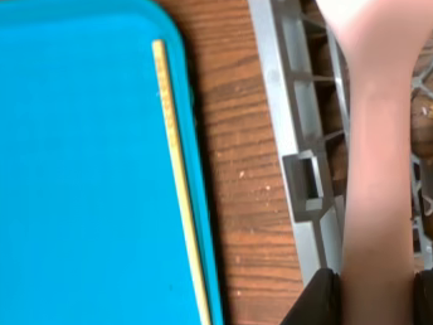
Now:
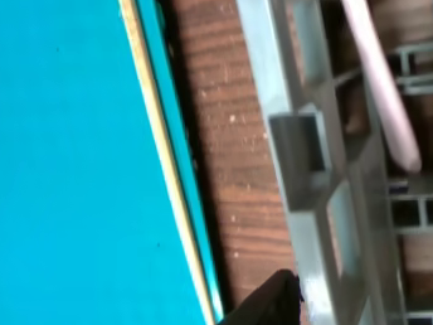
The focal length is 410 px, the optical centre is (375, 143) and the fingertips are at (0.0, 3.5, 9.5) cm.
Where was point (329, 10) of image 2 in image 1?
[319, 90]
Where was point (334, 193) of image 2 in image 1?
[324, 214]
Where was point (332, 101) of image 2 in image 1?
[323, 151]
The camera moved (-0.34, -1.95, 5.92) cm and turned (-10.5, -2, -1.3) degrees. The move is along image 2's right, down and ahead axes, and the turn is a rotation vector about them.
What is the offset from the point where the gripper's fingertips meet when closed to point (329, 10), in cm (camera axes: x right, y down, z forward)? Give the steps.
Same point in image 1: (319, 90)
Lens distortion: small
Corrected for the turn = (319, 90) rotated by (10.5, 2, 1.3) degrees = (334, 10)
Disparity in x = 334 - 329 = 5 px, too small to triangulate
Depth ≈ 18.3 cm
Right of the camera = (x - centre x) · depth / focal length = (329 - 375) · 18.3 / 410 = -2.1 cm
Down from the camera = (y - centre y) · depth / focal length = (10 - 143) · 18.3 / 410 = -5.9 cm
From the fingertips = (right, down, depth) - fingertips = (-2.1, -5.9, 18.3) - (0.0, 3.5, 9.5) = (-2.1, -9.4, 8.8) cm
Would the fingertips close on that exact spot? no
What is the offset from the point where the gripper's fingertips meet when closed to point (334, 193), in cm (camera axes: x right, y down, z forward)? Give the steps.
Same point in image 1: (324, 214)
Lens distortion: small
Corrected for the turn = (324, 214) rotated by (10.5, 2, 1.3) degrees = (338, 137)
Disparity in y = 137 - 193 = -56 px
Pixels from centre = 137 - 143 = -6 px
Depth = (focal length · move down - pixels from centre · move ahead) / disparity = (410 · (-1.95) - (-6) · 5.92) / (-56) = (-799.5 - (-35.52)) / (-56) = -763.98 / (-56) = 13.6 cm
Right of the camera = (x - centre x) · depth / focal length = (334 - 375) · 13.6 / 410 = -1.4 cm
Down from the camera = (y - centre y) · depth / focal length = (193 - 143) · 13.6 / 410 = 1.7 cm
From the fingertips = (right, down, depth) - fingertips = (-1.4, 1.7, 13.6) - (0.0, 3.5, 9.5) = (-1.4, -1.8, 4.1) cm
Would the fingertips close on that exact spot? no
